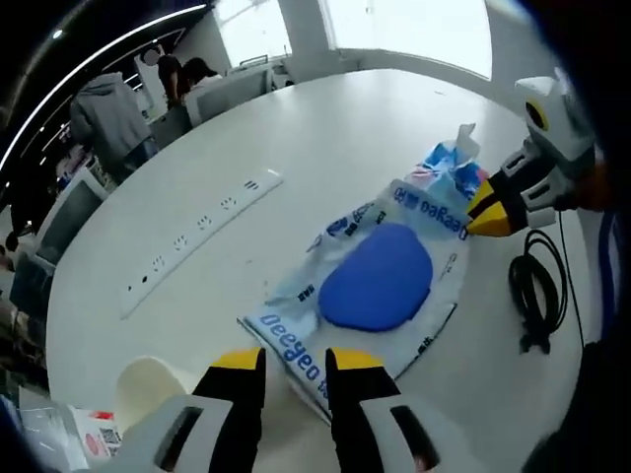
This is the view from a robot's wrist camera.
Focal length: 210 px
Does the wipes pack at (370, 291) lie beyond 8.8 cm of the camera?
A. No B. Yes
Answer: B.
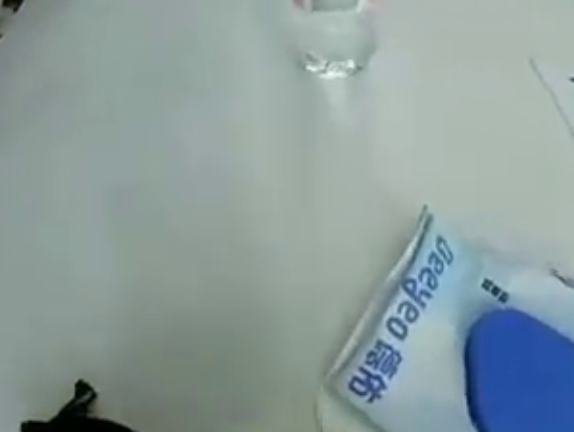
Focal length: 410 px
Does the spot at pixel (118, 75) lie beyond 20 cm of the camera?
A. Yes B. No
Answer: A.
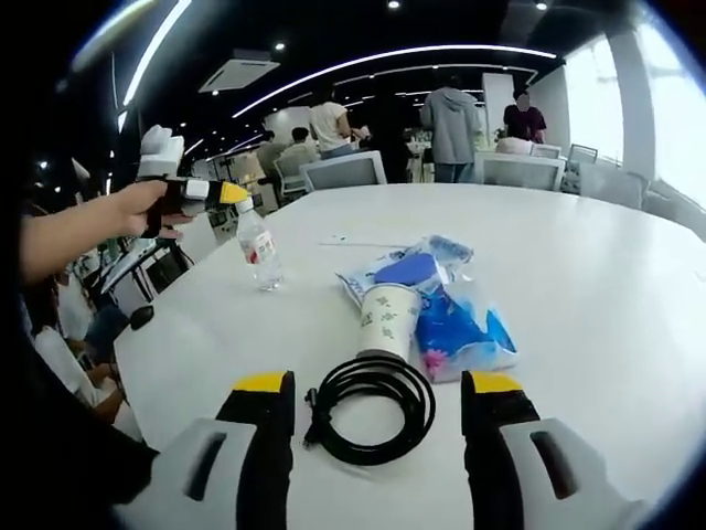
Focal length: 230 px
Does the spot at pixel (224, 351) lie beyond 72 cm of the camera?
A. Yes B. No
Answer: B.
